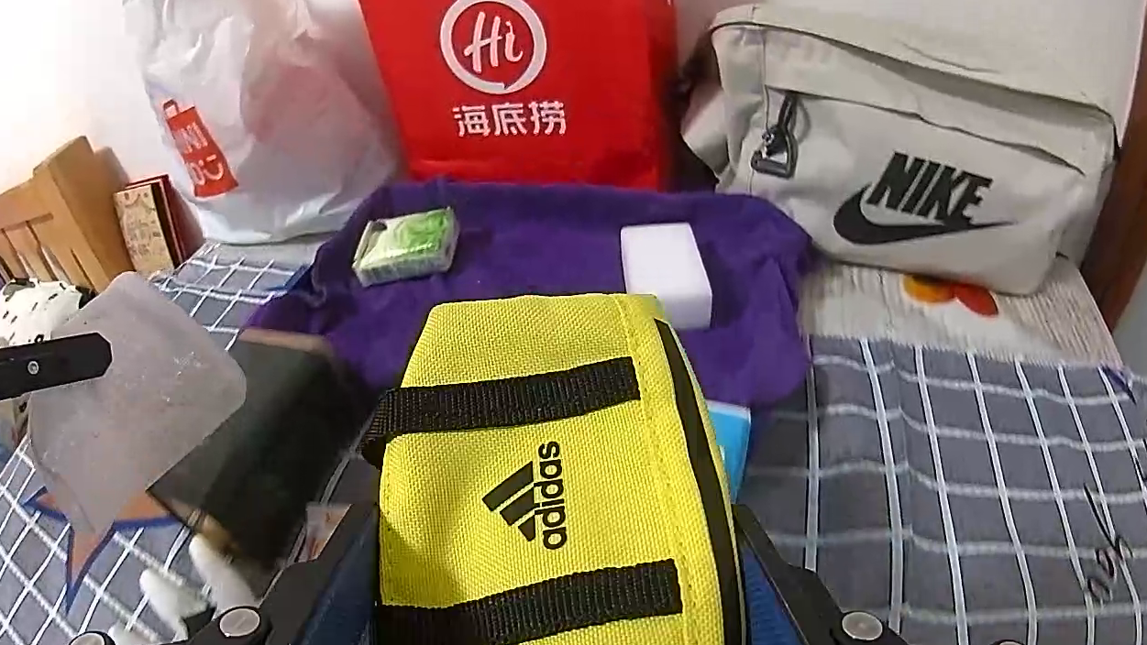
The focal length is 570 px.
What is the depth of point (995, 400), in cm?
27.4
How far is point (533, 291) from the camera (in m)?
0.390
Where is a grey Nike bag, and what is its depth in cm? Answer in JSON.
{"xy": [914, 148], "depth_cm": 30.2}
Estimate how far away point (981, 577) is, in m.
0.200
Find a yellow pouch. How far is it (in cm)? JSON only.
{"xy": [557, 624], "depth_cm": 9.1}
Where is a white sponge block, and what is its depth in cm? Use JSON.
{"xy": [659, 256], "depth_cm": 35.5}
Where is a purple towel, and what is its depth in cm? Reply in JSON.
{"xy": [527, 239], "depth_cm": 43.7}
